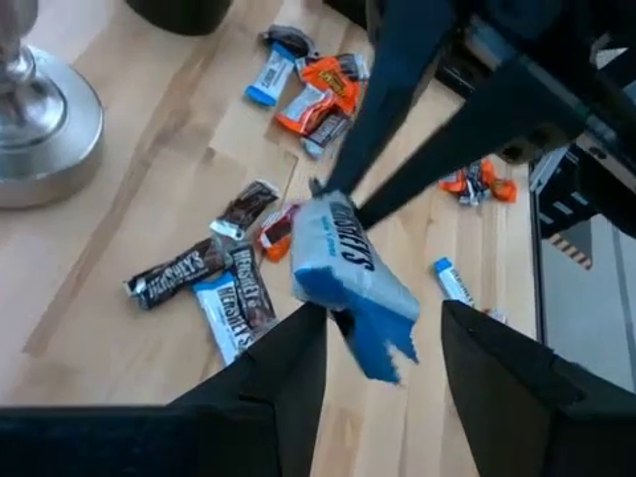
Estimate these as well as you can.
Is pixel x=582, y=247 farther from the camera than pixel x=538, y=263? Yes
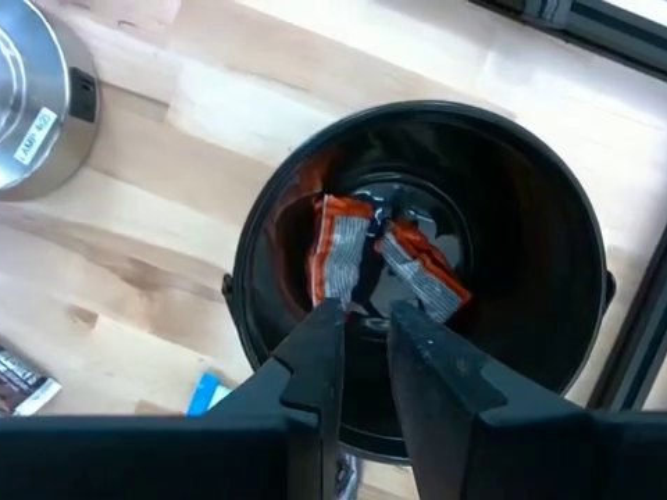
Is pixel x=370, y=129 farther from the camera than pixel x=520, y=381? Yes
